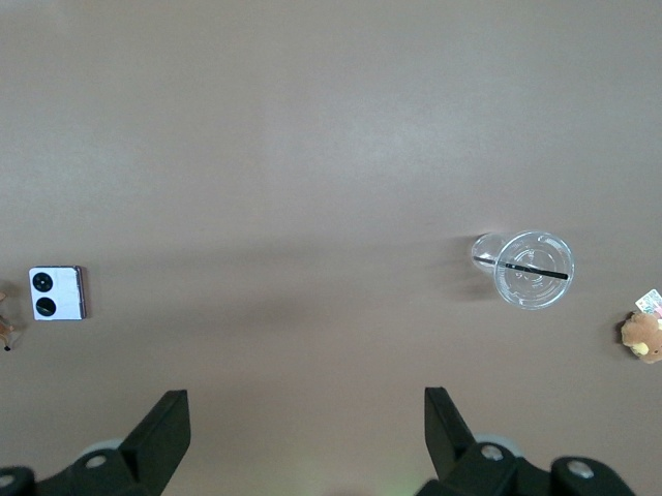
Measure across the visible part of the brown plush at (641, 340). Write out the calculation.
Physical size ≈ 7.4 cm
Opposite edges: (641, 313), (641, 360)
Size in pixels = 360 - 313 = 47 px
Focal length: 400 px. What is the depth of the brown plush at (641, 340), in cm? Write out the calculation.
Depth = focal length · physical size / size in pixels = 400 · 7.4 / 47 = 63.0 cm
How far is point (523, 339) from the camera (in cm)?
64.6
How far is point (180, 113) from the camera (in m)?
0.593
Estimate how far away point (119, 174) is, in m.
0.608
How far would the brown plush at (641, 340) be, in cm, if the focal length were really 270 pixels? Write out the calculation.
Depth = focal length · physical size / size in pixels = 270 · 7.4 / 47 = 42.5 cm
